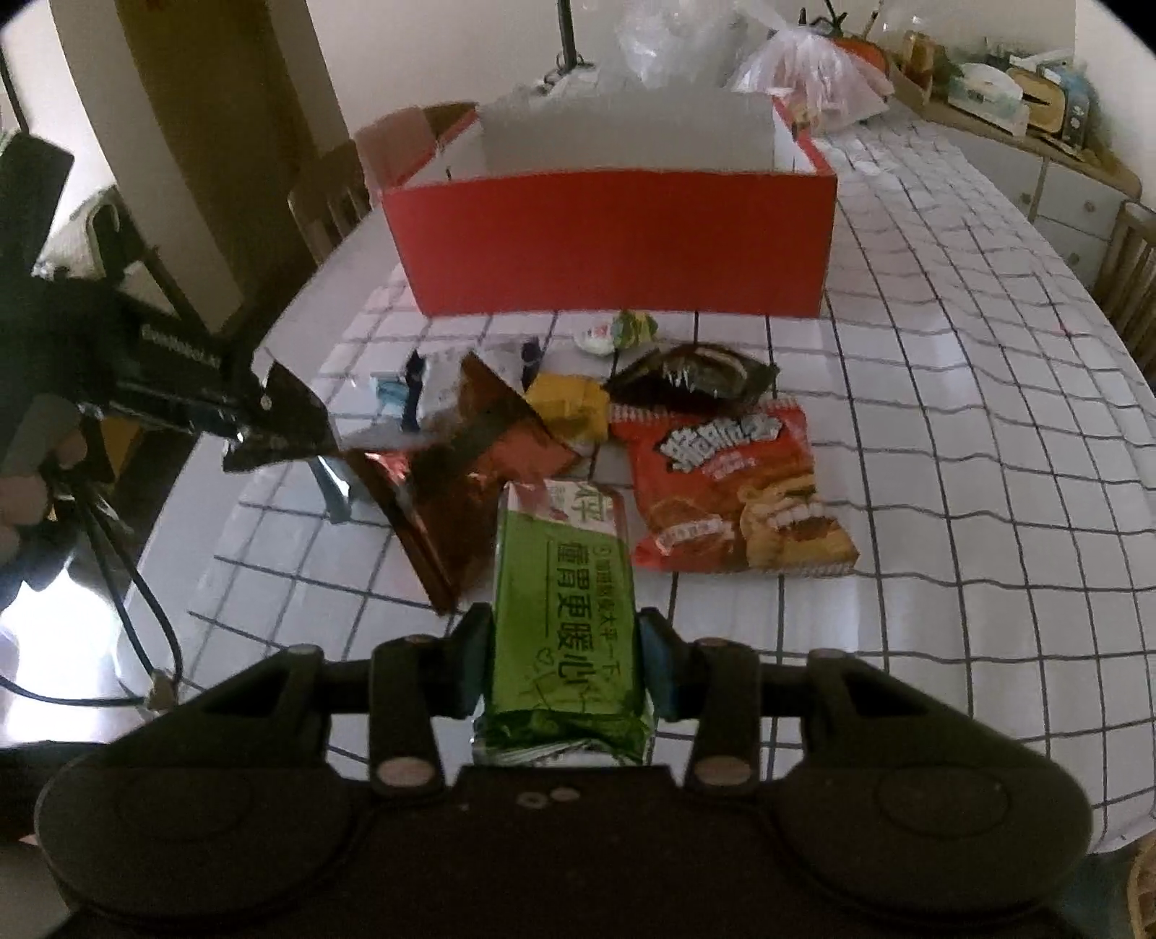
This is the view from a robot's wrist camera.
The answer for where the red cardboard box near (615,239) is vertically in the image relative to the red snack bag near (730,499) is up.
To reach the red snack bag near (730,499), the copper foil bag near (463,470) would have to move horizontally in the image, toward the right.
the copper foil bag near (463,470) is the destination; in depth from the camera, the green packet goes farther
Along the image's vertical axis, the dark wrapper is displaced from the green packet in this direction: up.
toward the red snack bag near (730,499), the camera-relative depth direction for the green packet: farther
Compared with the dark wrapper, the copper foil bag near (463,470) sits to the left in the photo.
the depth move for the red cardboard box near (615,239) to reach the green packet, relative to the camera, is closer
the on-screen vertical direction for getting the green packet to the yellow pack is up
